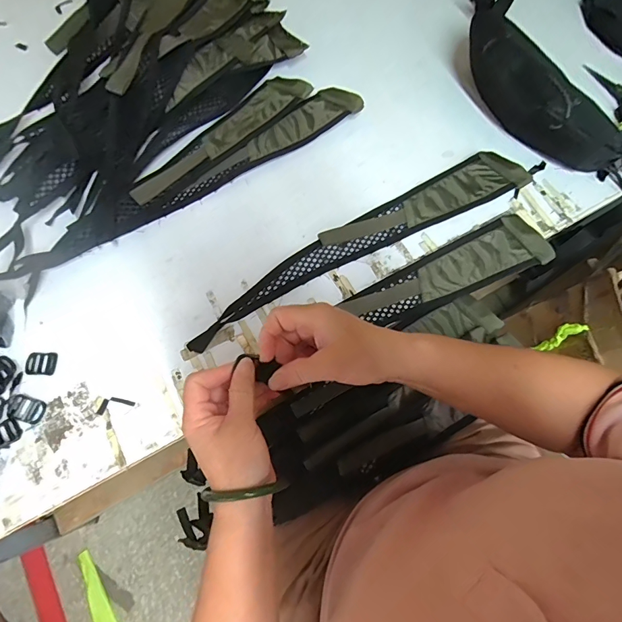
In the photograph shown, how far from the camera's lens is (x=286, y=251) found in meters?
0.517

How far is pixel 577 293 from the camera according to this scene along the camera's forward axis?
0.788 m

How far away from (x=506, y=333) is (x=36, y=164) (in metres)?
0.665

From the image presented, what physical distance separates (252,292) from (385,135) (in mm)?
300

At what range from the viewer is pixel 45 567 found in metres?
1.016

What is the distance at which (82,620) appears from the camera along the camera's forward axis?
98.3 cm

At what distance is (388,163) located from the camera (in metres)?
0.557

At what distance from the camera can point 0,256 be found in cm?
45.0

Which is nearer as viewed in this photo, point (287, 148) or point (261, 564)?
point (261, 564)

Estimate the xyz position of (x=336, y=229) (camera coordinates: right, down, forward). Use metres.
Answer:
(0.035, -0.110, 0.524)

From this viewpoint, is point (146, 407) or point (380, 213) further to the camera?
point (380, 213)

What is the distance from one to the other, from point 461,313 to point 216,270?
0.338 meters

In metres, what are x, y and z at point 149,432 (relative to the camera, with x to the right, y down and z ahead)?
(-0.183, 0.138, 0.444)

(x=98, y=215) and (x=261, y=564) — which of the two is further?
(x=98, y=215)

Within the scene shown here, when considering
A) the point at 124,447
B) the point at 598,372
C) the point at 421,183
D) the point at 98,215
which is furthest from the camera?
the point at 421,183

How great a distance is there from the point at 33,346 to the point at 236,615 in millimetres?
373

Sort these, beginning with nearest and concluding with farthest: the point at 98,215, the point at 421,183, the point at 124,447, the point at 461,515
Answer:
the point at 461,515 → the point at 124,447 → the point at 98,215 → the point at 421,183

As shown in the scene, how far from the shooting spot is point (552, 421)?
33.8 centimetres

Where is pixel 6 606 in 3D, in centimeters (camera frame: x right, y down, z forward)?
(-77.7, 75.4, 99.7)

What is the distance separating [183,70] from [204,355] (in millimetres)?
402

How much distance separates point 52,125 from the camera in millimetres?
525

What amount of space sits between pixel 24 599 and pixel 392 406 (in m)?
1.184

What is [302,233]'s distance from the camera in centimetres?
52.4
